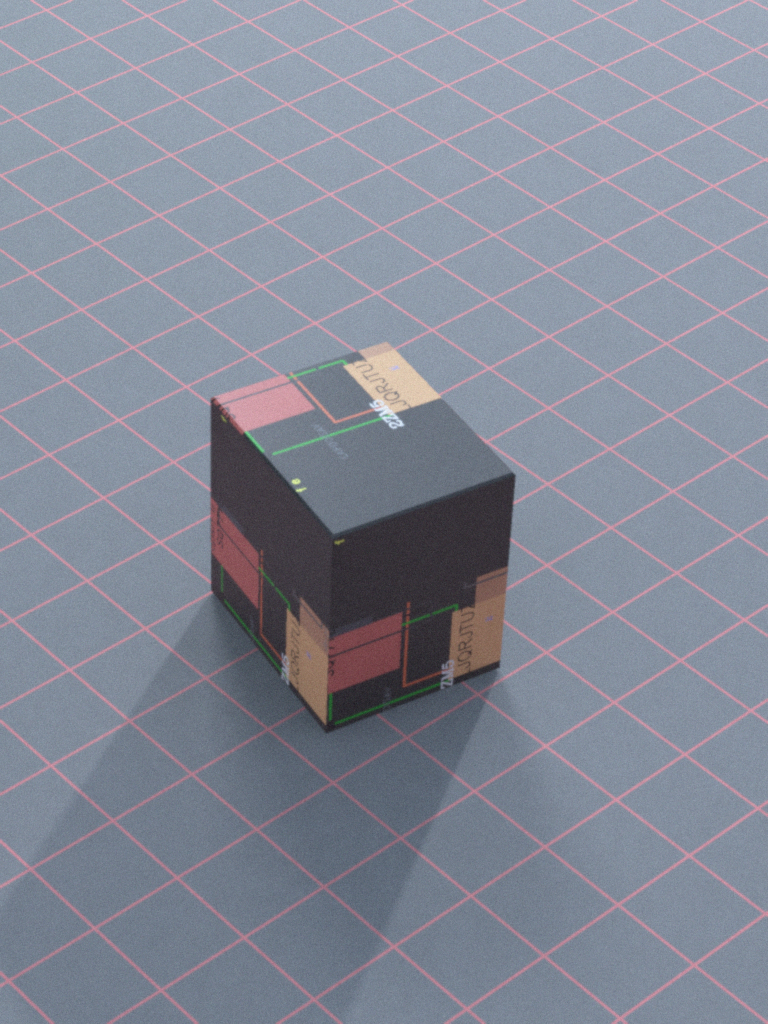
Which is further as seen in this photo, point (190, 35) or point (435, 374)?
point (190, 35)

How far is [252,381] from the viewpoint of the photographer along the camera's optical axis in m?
0.946

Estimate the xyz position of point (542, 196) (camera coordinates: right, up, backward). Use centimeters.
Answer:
(5.7, 11.4, -103.7)

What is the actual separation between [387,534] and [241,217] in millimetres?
267

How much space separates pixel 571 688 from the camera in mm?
837

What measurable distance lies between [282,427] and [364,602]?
56 millimetres

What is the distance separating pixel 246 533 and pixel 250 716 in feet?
0.172

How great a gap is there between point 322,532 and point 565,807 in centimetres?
10.5

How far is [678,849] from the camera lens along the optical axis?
0.789 meters

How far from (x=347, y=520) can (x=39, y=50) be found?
1.284 ft

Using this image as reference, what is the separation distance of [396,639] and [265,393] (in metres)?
0.079

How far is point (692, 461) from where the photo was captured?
0.921 meters

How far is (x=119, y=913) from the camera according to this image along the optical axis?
76.3 cm

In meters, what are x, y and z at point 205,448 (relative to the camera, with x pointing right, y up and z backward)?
(-0.057, 0.020, -0.917)

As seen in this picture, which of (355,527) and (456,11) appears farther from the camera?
(456,11)

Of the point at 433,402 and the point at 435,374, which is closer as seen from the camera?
the point at 433,402

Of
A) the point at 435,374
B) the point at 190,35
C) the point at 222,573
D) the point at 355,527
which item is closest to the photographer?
the point at 355,527

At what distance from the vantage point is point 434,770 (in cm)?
80.9

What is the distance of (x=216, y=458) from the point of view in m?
0.827

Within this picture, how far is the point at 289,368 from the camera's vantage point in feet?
3.123

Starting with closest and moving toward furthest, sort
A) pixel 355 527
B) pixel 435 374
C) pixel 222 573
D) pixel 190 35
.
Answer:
pixel 355 527 < pixel 222 573 < pixel 435 374 < pixel 190 35

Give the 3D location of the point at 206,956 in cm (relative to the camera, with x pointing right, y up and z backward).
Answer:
(-4.6, -11.6, -75.3)

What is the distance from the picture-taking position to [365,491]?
30.96 inches
